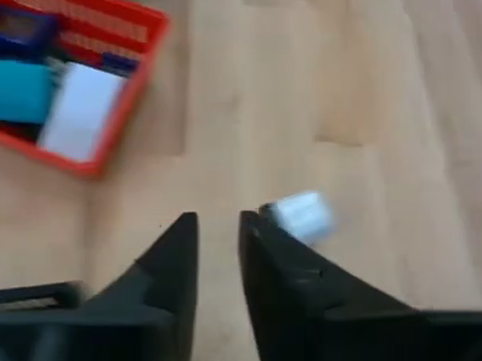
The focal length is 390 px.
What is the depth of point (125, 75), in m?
0.28
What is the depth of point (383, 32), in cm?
31.6
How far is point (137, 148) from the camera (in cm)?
27.1
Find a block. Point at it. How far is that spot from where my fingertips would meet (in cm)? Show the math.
Where the fingertips would meet: at (220, 226), depth ≈ 11.0 cm
Block: at (301, 214), depth ≈ 22.5 cm
Forward = object depth − fingertip depth = 22.5 − 11.0 = 11.5 cm
Right of the fingertips ≈ 5.7 cm
Down from the fingertips ≈ 1.3 cm
Distance = √(forward² + right² + down²) = √(11.5² + 5.7² + 1.3²) = 12.9 cm
